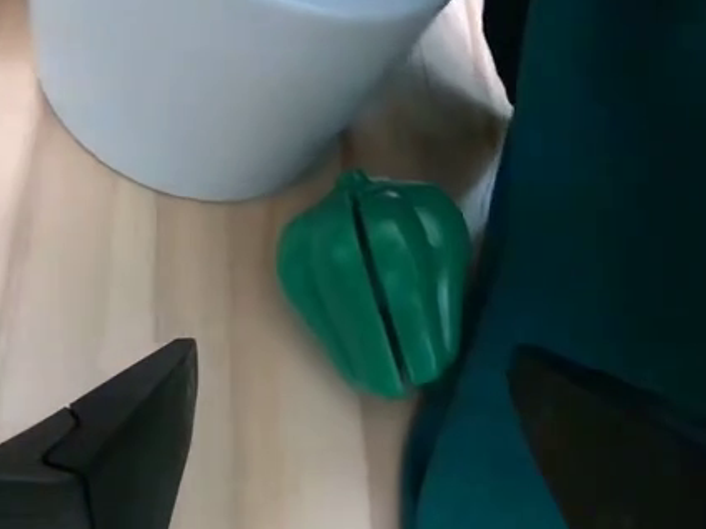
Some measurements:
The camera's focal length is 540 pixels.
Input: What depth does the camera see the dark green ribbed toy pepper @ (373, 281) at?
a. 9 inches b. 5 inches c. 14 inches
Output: b
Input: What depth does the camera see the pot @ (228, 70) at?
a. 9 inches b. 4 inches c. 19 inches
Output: b
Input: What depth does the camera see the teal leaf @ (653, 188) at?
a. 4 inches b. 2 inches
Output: a
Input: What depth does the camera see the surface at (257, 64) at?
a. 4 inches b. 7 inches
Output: a
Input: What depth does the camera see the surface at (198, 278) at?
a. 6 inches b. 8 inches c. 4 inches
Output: a
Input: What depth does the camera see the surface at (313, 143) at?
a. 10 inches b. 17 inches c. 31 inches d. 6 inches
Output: d
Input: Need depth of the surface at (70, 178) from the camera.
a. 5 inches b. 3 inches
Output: a
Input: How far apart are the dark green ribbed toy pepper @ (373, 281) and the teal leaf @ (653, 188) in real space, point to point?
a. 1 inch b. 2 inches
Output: b
